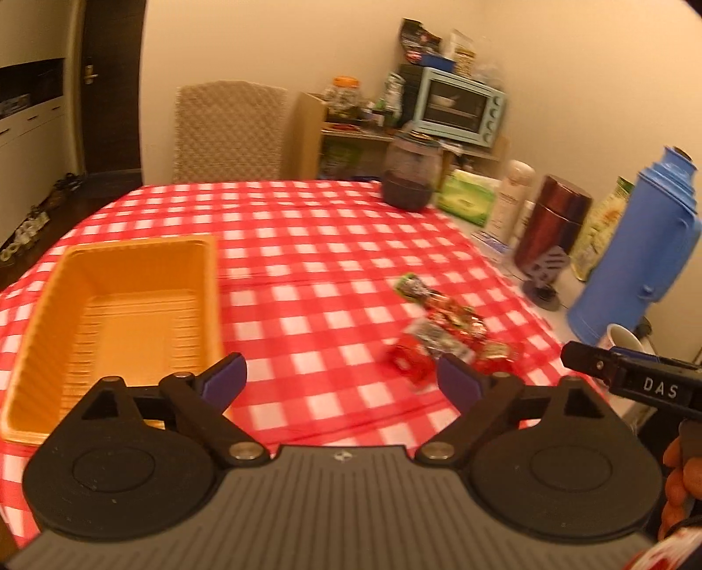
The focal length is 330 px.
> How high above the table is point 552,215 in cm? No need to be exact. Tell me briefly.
It's 13 cm up.
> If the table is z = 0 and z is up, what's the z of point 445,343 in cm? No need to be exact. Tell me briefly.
It's 2 cm up.
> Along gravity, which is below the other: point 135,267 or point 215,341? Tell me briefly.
It's point 135,267.
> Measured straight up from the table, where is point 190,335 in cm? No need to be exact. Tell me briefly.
Its height is 0 cm.
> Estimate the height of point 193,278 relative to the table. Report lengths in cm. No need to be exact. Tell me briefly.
It's 2 cm up.
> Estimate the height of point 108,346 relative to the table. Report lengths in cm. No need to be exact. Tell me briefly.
It's 0 cm up.
